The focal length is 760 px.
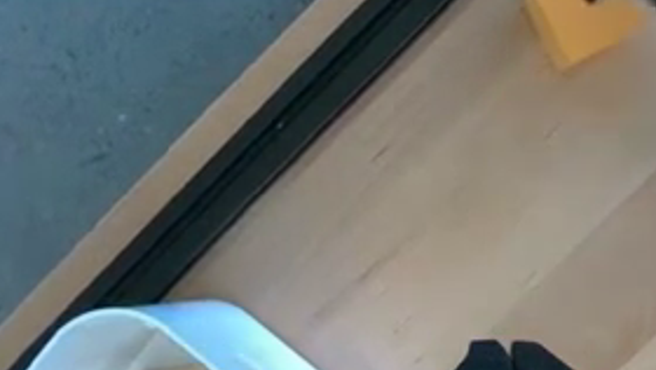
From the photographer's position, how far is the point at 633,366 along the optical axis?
281 millimetres

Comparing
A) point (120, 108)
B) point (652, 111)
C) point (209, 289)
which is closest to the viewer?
point (652, 111)

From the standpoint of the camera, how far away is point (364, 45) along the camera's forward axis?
11.25 inches

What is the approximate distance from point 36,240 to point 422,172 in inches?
41.65

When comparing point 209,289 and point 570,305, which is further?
point 209,289

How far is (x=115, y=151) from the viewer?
1212mm

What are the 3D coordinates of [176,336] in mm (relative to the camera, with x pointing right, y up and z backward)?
(-43, -44, -225)

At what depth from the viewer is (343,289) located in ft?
0.984

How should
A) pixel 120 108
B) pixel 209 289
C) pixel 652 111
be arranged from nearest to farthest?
1. pixel 652 111
2. pixel 209 289
3. pixel 120 108

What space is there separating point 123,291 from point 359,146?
4.22 inches

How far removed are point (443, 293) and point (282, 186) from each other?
7.6 cm

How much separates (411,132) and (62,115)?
3.363ft

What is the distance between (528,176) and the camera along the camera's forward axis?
28.8cm

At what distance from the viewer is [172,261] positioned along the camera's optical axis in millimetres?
302

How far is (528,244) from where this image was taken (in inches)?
11.33

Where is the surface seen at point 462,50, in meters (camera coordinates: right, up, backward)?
(0.052, 0.051, -0.292)

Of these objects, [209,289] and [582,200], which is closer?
[582,200]

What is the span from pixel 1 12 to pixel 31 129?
17.8 cm

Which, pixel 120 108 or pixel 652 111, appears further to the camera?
pixel 120 108

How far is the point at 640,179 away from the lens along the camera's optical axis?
0.280 metres

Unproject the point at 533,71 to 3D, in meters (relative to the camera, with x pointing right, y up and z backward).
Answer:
(0.079, 0.044, -0.287)

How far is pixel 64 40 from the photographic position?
4.007ft

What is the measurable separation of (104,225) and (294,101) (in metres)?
0.088
